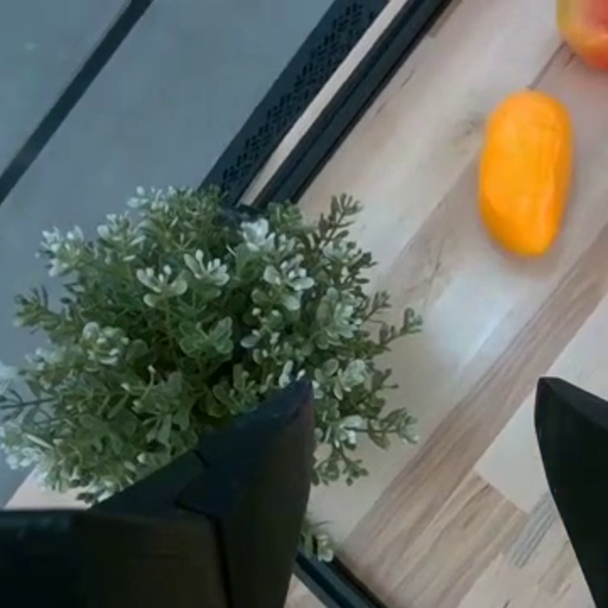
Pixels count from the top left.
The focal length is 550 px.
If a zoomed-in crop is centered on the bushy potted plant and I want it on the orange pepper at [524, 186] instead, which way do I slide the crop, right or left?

Right.

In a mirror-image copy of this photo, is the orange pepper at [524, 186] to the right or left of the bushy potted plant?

Left.

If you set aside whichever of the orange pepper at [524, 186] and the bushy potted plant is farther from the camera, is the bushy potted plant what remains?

Yes.

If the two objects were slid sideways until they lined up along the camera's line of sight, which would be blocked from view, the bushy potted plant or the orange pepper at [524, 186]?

The orange pepper.

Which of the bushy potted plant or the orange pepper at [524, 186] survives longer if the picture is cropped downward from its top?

The bushy potted plant.

